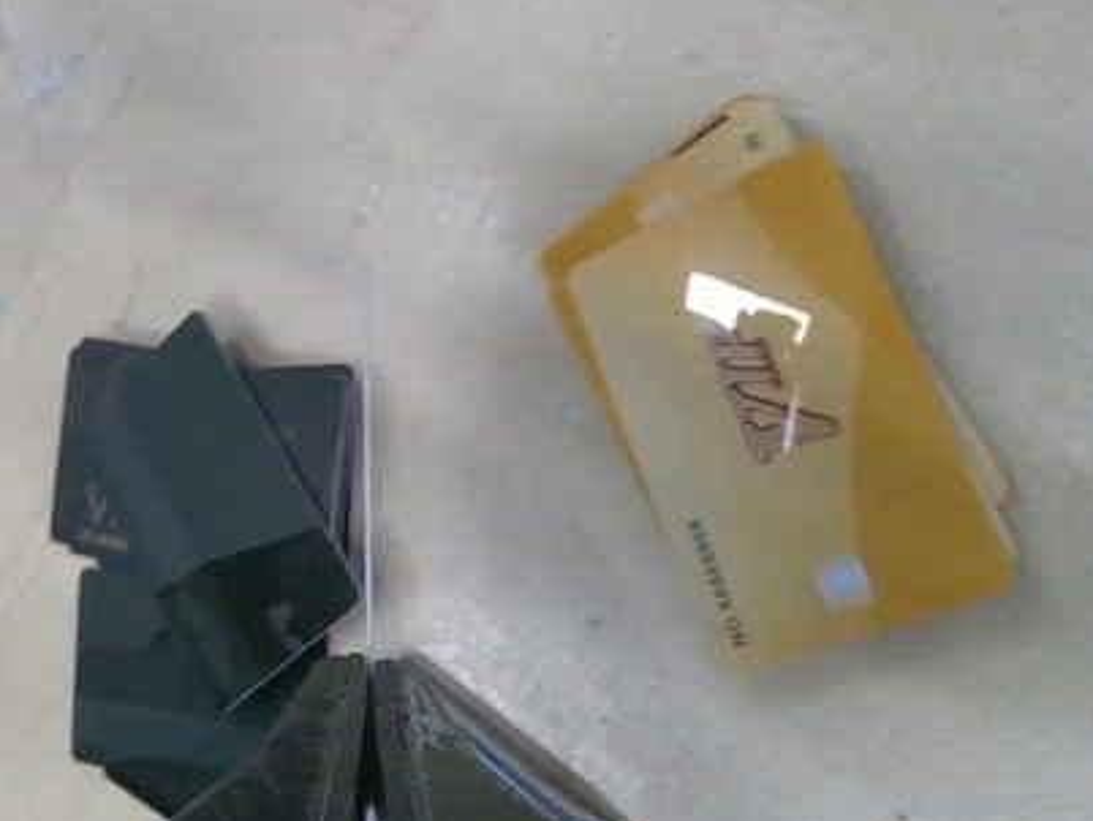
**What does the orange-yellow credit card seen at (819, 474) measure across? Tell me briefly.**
Probably around 5.5 cm.

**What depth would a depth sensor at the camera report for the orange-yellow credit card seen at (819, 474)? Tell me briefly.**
Looks like 21.1 cm.

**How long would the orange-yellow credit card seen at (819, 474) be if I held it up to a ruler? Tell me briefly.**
Best guess, 9.7 cm.

